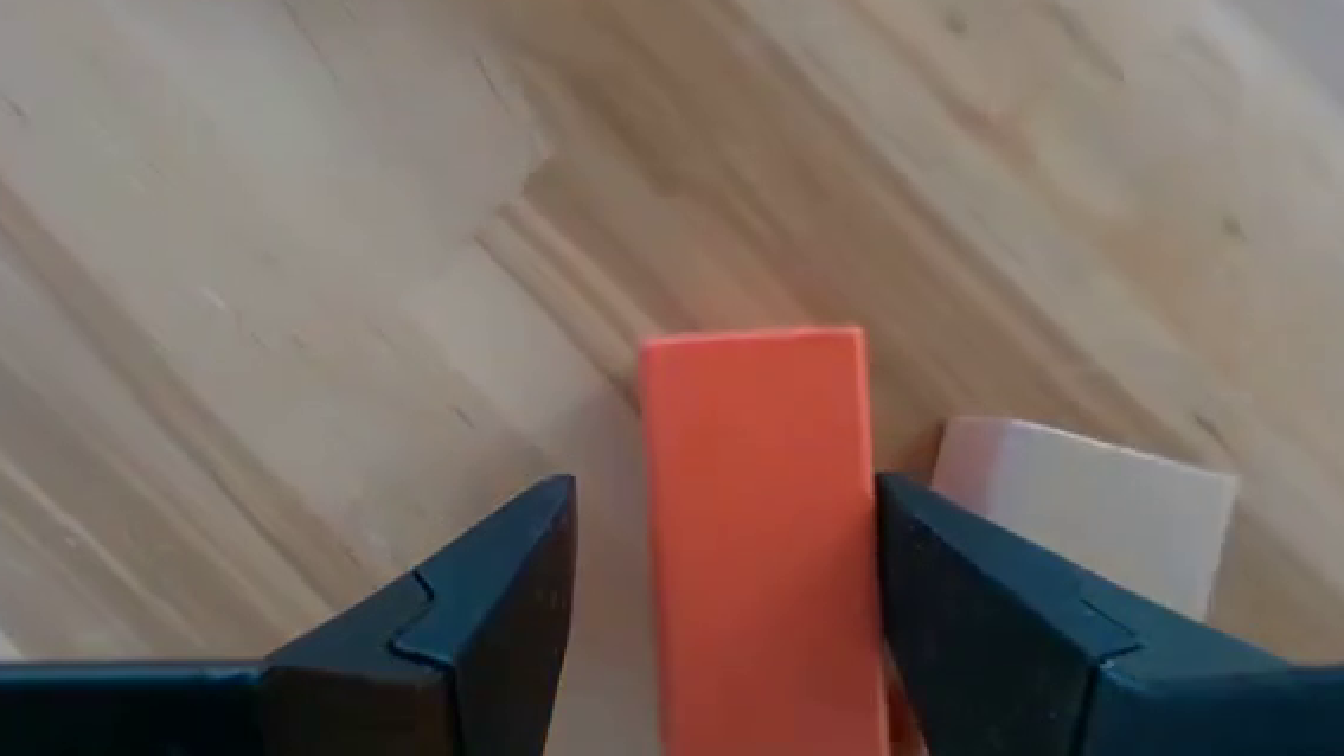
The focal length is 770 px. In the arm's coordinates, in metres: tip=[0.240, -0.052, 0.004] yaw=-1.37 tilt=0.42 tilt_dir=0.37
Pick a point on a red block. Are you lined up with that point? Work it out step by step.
Red block: pixel (759, 548)
Spot straight below the gripper: (732, 505)
Gap right in the image ≈ 0.003 m
Gap up in the image ≈ -0.005 m
Image right, in the arm's axes = (cos(yaw), sin(yaw)) = (cos(-1.37), sin(-1.37)) = (0.199, -0.980)
Image up, in the arm's axes = (-sin(yaw), cos(yaw)) = (0.980, 0.199)
Move = gap right × image right + gap up × image up = 0.003 × (0.199, -0.980) + (-0.005) × (0.980, 0.199) = (-0.004, -0.004) m
Goal = tip + move = (0.240, -0.052) + (-0.004, -0.004) = (0.236, -0.056) m
Length of the move = √((-0.004)² + (-0.004)²) = 0.006 m
Lined up (within 0.02 m)? 0.006 < 0.02, so yes
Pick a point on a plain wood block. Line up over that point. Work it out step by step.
Plain wood block: pixel (1093, 527)
Spot straight below the gripper: (732, 505)
Gap right in the image ≈ 0.051 m
Gap up in the image ≈ -0.003 m
Image right, in the arm's axes = (cos(yaw), sin(yaw)) = (cos(-1.37), sin(-1.37)) = (0.199, -0.980)
Image up, in the arm's axes = (-sin(yaw), cos(yaw)) = (0.980, 0.199)
Move = gap right × image right + gap up × image up = 0.051 × (0.199, -0.980) + (-0.003) × (0.980, 0.199) = (0.007, -0.051) m
Goal = tip + move = (0.240, -0.052) + (0.007, -0.051) = (0.247, -0.103) m
Length of the move = √(0.007² + (-0.051)²) = 0.051 m
Lined up before moving (within 0.02 m)? 0.051 ≥ 0.02, so no
